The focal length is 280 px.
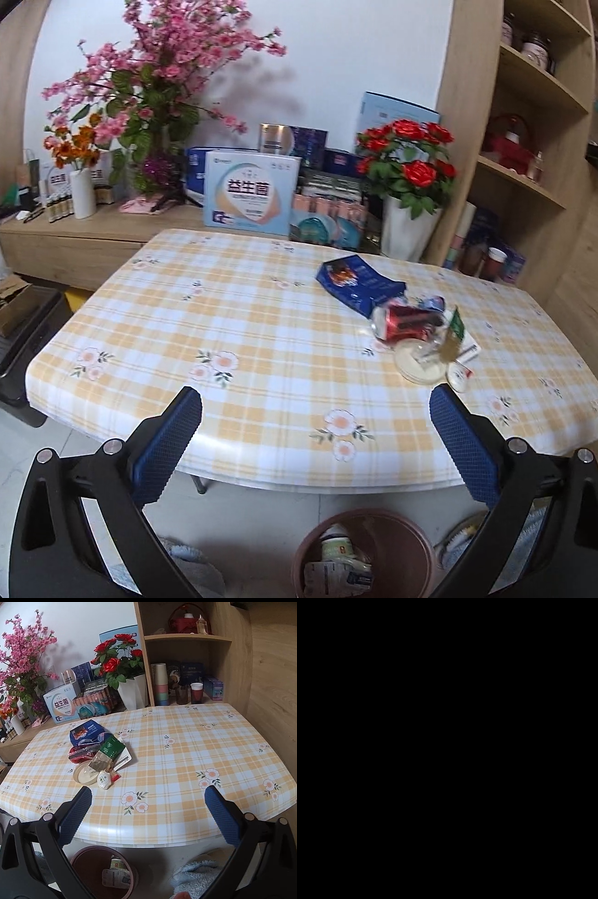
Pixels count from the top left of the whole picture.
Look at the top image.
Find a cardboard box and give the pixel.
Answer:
(7, 308)

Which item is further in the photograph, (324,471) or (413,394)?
(413,394)

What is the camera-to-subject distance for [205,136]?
939 mm

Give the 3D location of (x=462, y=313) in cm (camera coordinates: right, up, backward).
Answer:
(37.2, -3.0, -56.8)

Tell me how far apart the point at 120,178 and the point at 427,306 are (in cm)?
112.5

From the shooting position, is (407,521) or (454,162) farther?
(454,162)

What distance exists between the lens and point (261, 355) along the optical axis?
0.39m

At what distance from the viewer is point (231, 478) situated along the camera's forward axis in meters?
0.26

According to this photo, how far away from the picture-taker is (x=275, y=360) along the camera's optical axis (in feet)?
1.27

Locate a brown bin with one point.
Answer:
(364,554)

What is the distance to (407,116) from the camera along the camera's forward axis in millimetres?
763

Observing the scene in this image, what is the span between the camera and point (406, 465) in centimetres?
27.3

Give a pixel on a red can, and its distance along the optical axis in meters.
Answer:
[403, 322], 0.407 meters

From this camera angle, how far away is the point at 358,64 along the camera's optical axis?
740 mm

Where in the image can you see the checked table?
[270,322]

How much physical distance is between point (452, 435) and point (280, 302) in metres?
0.44

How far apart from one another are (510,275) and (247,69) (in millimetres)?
1246

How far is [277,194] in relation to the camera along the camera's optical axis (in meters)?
0.77

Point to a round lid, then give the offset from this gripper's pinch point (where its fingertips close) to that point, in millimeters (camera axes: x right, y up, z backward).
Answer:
(417, 368), offset (174, -69, -268)

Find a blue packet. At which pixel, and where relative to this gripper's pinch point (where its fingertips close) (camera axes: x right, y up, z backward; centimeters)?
[360,283], offset (11.8, 7.0, -44.1)

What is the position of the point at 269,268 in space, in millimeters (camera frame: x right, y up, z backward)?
(-64, 66, -603)

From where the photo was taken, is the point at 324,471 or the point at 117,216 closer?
the point at 324,471

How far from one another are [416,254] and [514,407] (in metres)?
0.54
